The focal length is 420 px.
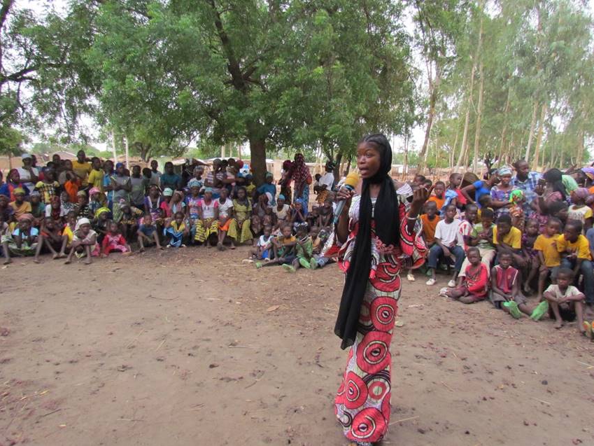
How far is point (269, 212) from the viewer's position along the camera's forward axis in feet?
28.8

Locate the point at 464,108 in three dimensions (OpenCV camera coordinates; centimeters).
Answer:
(1176, -799, 2934)

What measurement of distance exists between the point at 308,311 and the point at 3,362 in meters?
2.94

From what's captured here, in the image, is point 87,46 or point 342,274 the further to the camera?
point 87,46

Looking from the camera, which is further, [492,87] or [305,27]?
[492,87]

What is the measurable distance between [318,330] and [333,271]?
245 centimetres

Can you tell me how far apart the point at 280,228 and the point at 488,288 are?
3597mm

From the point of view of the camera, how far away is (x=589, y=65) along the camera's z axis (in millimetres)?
22686

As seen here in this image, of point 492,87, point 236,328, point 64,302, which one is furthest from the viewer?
point 492,87

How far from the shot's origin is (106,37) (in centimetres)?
645

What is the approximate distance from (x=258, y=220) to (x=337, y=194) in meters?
6.27

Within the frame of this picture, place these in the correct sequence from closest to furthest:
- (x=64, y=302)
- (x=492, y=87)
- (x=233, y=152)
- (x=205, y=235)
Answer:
(x=64, y=302) → (x=205, y=235) → (x=492, y=87) → (x=233, y=152)

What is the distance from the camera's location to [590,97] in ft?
82.8

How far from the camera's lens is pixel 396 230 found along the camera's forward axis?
234 centimetres

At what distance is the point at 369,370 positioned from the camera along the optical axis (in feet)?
7.89

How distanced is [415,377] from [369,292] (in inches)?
53.4

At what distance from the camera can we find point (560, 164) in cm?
4424

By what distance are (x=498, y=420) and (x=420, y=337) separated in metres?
1.42

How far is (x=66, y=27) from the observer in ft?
27.3

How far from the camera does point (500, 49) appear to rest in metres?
22.0

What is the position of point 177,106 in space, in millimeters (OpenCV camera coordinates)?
(-2061, -2000, 7205)

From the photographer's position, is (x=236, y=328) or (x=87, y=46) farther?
(x=87, y=46)

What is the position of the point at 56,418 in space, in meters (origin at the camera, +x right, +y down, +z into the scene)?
(-1.57, 1.27, 2.73)
